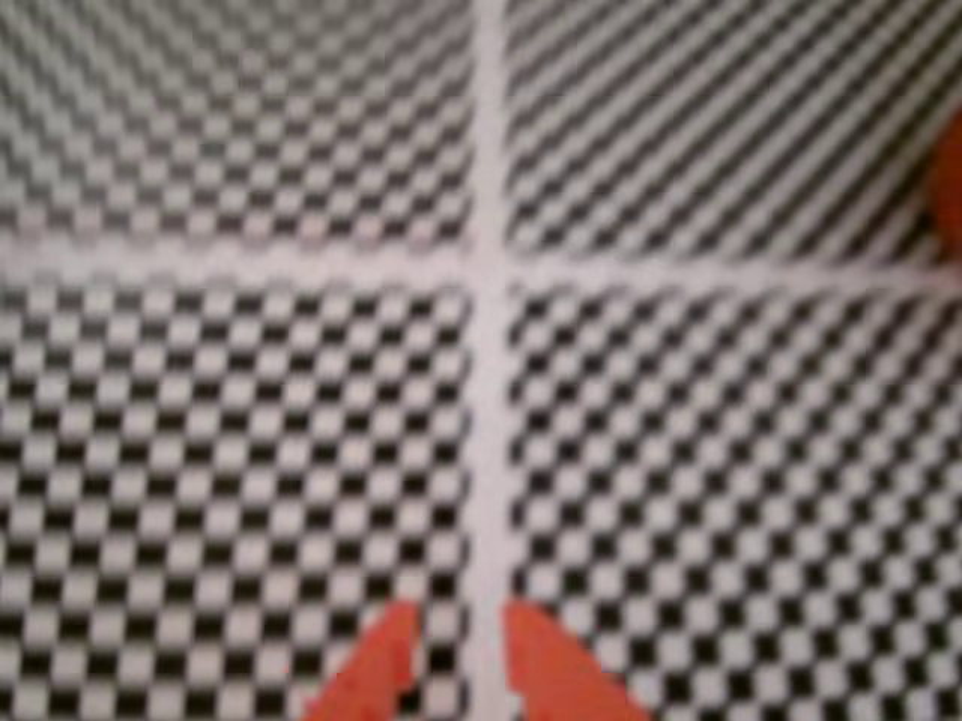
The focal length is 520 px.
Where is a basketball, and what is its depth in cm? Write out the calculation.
Position in the image: (949, 196)
Edge pixels: (943, 129), (943, 256)
Size in the image = 256 - 129 = 127 px
Actual size ≈ 3.2 cm
Distance from the camera = focal length × actual size / size in the image = 520 × 3.2 / 127 = 13.1 cm
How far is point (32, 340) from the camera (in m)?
0.115
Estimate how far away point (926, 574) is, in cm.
11.6
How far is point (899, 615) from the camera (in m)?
0.112
